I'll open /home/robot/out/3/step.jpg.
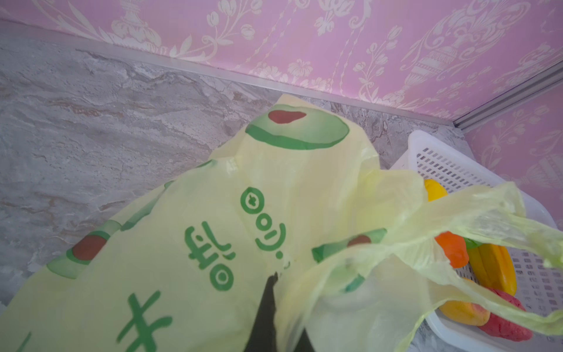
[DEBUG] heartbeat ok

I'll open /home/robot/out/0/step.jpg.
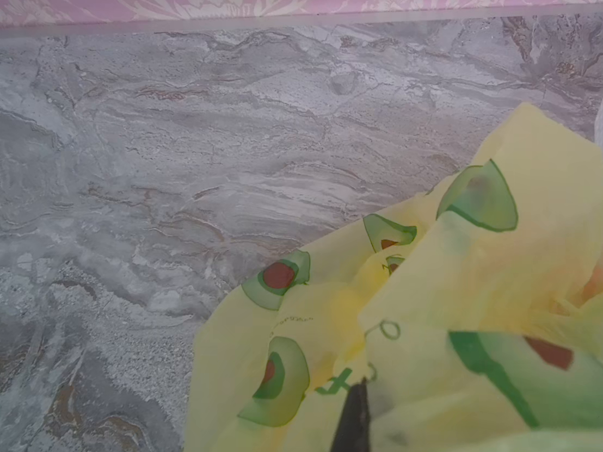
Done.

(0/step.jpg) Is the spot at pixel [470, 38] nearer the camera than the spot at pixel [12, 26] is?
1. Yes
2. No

1

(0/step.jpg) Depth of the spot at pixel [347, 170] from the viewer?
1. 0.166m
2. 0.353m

2

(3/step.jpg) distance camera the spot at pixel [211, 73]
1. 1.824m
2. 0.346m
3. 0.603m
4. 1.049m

2

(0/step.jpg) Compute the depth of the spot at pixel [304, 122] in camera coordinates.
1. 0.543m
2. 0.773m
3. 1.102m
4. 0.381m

4

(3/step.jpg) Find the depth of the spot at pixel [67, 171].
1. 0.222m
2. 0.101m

1

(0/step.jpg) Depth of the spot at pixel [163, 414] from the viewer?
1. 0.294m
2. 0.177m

1

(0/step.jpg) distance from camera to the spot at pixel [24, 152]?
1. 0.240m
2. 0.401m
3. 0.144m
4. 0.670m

2

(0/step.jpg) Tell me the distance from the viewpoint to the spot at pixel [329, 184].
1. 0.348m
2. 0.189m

1

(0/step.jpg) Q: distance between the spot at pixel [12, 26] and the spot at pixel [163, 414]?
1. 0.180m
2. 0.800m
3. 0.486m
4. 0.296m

3

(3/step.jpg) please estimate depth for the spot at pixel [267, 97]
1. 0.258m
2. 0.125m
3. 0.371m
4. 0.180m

3

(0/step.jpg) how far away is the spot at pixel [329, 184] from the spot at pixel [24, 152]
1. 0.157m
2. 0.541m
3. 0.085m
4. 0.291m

4

